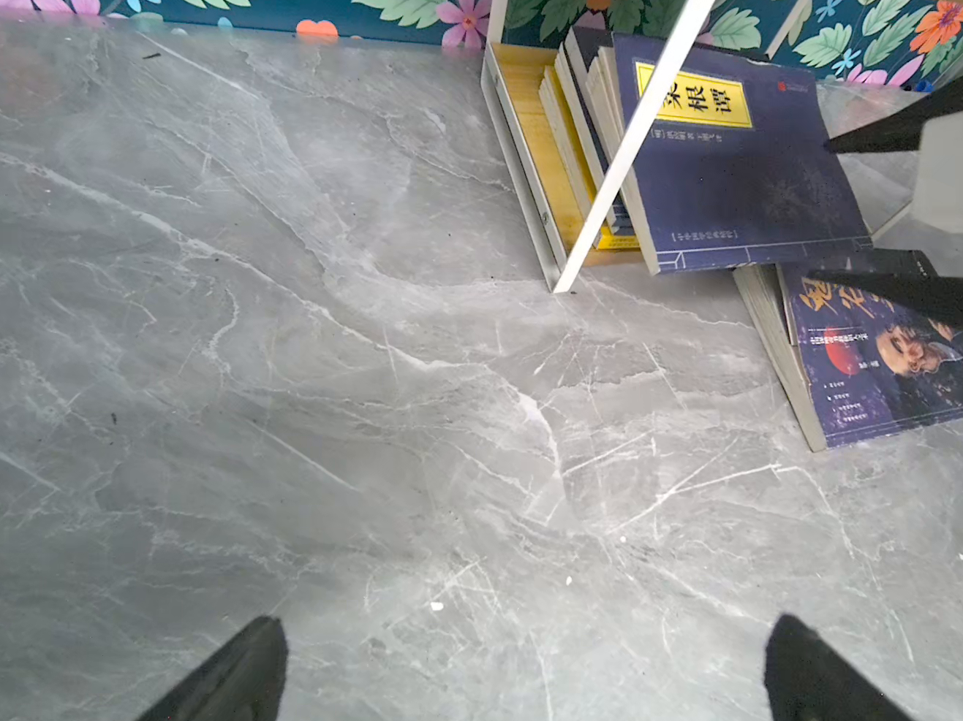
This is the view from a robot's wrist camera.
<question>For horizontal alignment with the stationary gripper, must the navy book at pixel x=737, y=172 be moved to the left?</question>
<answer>Yes.</answer>
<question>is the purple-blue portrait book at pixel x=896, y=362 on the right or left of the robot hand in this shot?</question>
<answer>Right.</answer>
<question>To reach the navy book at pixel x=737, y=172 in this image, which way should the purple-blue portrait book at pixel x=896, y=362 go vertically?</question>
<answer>Up.</answer>
